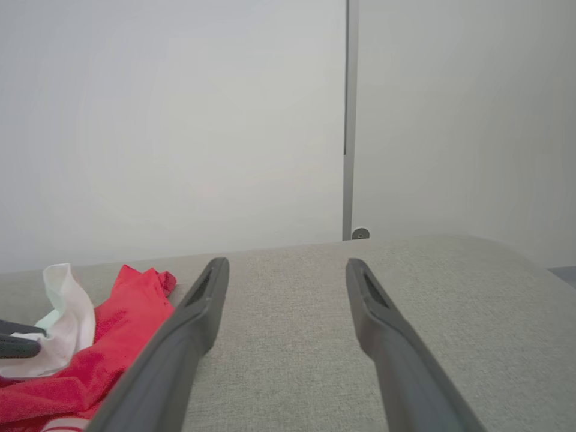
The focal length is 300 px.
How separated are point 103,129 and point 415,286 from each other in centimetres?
58.1

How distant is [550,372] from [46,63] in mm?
783

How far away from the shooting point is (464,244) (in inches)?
17.05

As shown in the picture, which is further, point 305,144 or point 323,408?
point 305,144

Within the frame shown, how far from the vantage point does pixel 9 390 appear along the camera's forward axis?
171 mm

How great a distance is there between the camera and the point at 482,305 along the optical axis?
1.003 ft

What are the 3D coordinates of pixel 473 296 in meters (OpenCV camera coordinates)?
(0.199, 0.087, 0.321)

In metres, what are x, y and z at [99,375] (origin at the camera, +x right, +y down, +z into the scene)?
(-0.123, 0.105, 0.189)

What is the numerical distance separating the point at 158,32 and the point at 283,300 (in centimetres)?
49.0

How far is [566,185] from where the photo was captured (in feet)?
2.168

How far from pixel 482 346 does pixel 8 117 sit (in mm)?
787

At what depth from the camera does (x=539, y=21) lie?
530 millimetres

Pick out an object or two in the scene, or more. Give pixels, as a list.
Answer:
- garment (134, 306)

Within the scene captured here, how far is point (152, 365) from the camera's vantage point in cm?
6.9

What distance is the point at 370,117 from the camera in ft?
1.898

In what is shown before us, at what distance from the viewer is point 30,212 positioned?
58.7 cm

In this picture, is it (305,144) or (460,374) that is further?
(305,144)
